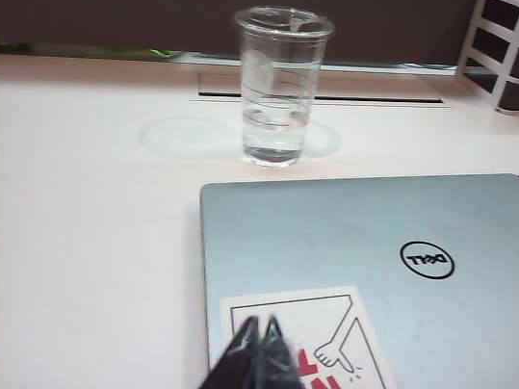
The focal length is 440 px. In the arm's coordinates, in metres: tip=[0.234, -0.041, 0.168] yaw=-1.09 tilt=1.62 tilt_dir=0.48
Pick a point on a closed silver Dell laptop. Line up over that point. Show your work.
Closed silver Dell laptop: at (412, 264)
Where the gripper would land: below the image
Offset right in the image: about 0.098 m
Offset up in the image: about 0.186 m
Image right, in the arm's axes = (cos(yaw), sin(yaw)) = (cos(-1.09), sin(-1.09)) = (0.462, -0.887)
Image up, in the arm's axes = (-sin(yaw), cos(yaw)) = (0.887, 0.462)
Move = offset right * image right + offset up * image up = 0.098 * (0.462, -0.887) + 0.186 * (0.887, 0.462) = (0.210, -0.001) m
New position = tip + move = (0.234, -0.041) + (0.210, -0.001) = (0.444, -0.042) m
Length of the move = sqrt(0.210^2 + (-0.001)^2) = 0.210 m
Lined up already (within 0.02 m)? 0.210 >= 0.02, so no
